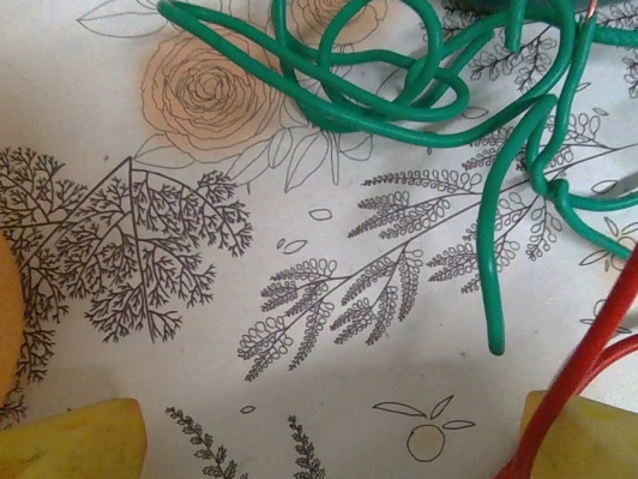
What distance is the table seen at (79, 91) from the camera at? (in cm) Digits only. 12.7
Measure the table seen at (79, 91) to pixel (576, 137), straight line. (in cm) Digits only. 13.1
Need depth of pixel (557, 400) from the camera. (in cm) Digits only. 7.7
